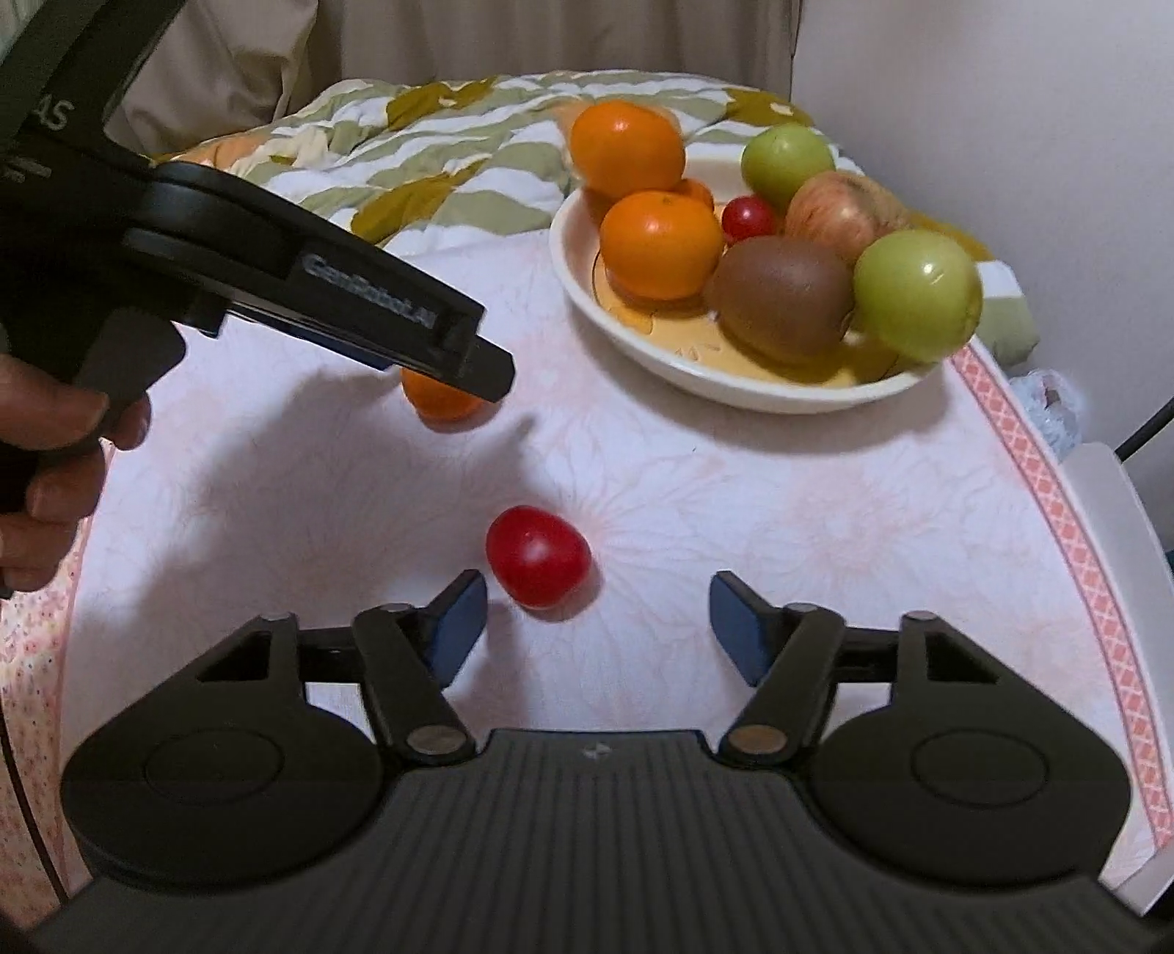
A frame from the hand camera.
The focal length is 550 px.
Q1. How wide do my fingers need to spread to hold the small red tomato at <540, 558> (centimetres)?
A1. Probably around 2.8 cm.

